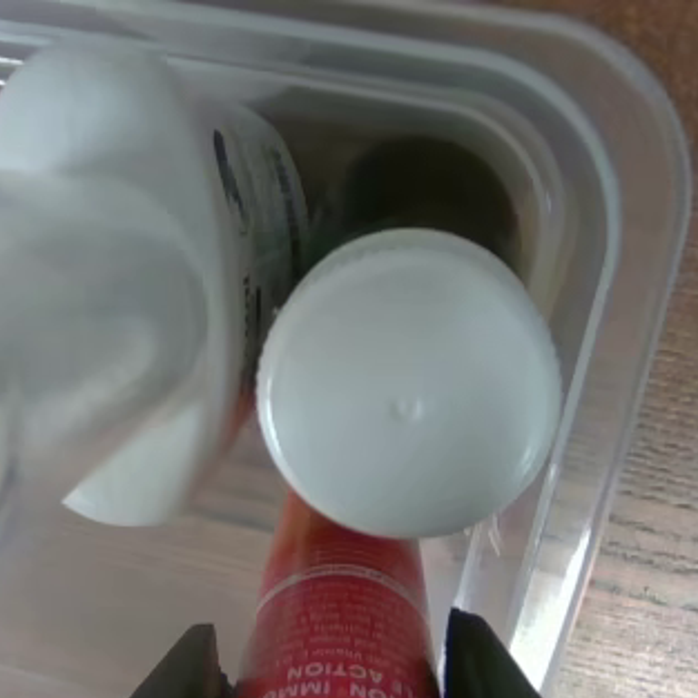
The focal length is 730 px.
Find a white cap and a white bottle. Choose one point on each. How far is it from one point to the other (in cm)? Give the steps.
White cap: pixel (411, 382), depth ≈ 7.4 cm
White bottle: pixel (99, 114), depth ≈ 8.2 cm
Difference in the image plane ≈ 4.6 cm
Depth difference = 8.2 - 7.4 = 0.8 cm
Total distance = sqrt(difference in the image plane^2 + depth difference^2) = sqrt(4.6^2 + 0.8^2) = 4.7 cm
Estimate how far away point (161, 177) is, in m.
0.083
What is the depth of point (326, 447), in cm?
7.6
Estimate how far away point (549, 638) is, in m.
0.204
